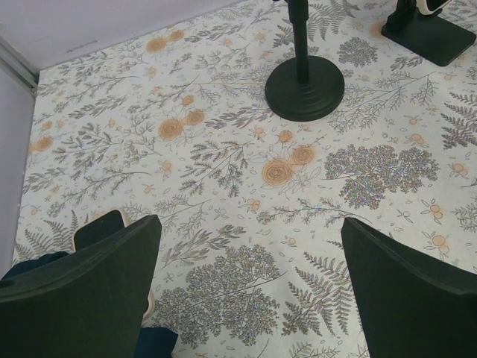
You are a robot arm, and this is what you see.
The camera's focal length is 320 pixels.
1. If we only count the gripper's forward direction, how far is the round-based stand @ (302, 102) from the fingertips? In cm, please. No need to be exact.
28 centimetres more.
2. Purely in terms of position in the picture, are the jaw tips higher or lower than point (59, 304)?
In the picture, the jaw tips appear higher than point (59, 304).
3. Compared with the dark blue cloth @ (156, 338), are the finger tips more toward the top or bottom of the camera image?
The finger tips are closer to the top edge than the dark blue cloth @ (156, 338).
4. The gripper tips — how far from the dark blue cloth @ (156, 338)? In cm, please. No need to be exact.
The gap is 24 centimetres.
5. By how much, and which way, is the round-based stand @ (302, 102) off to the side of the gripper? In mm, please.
About 64 millimetres to the right, I think.
